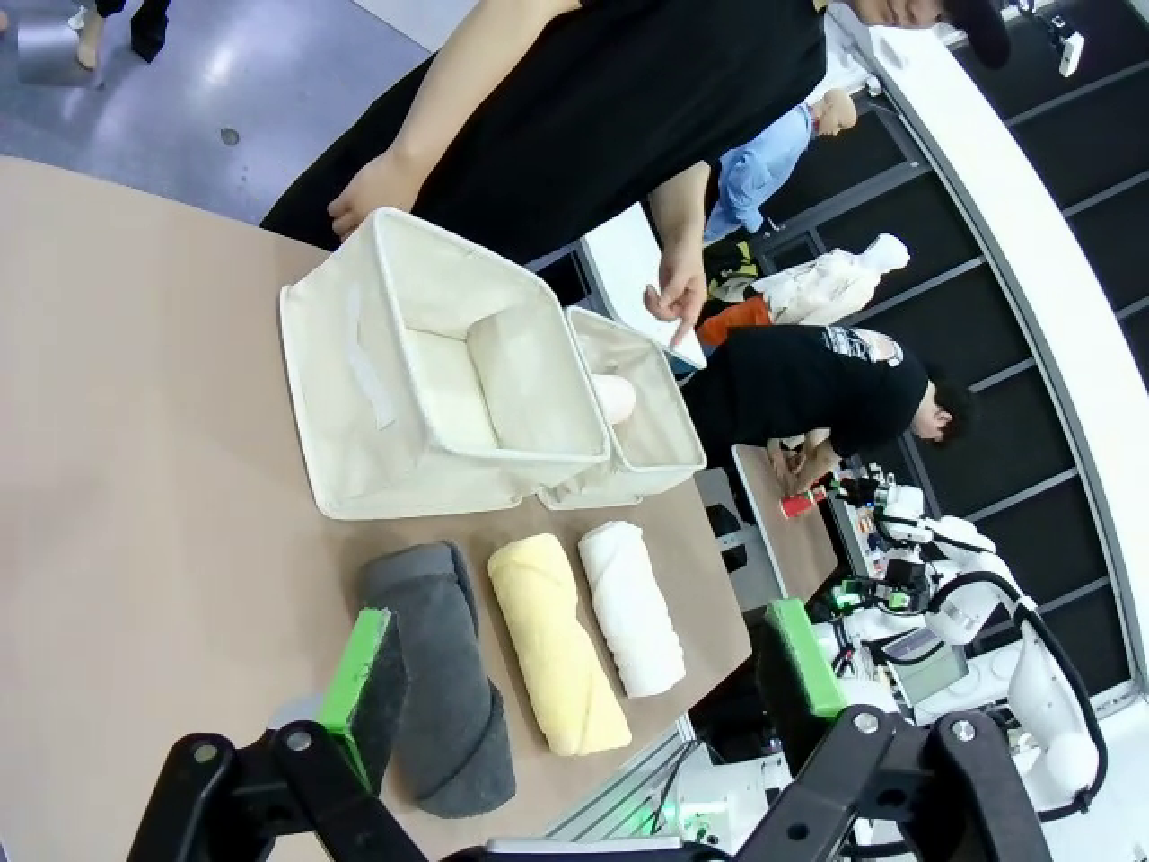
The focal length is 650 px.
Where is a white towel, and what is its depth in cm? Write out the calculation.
Position in the image: (632, 611)
Endpoints: (602, 527), (659, 691)
Span in pixels = sqrt((659 - 602)^2 + (691 - 527)^2) = 174 px
Real span: about 21.0 cm
Distance = focal length * real span / span in pixels = 650 * 21.0 / 174 = 78.4 cm
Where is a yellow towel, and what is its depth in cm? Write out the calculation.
Position in the image: (580, 717)
Endpoints: (520, 662), (587, 637)
Span in pixels = sqrt((587 - 520)^2 + (662 - 637)^2) = 72 px
Real span: about 6.8 cm
Distance = focal length * real span / span in pixels = 650 * 6.8 / 72 = 61.4 cm
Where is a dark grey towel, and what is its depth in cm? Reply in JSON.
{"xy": [453, 749], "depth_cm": 41.8}
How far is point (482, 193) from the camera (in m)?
0.75
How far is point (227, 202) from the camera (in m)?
1.50
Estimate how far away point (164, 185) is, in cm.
133.0
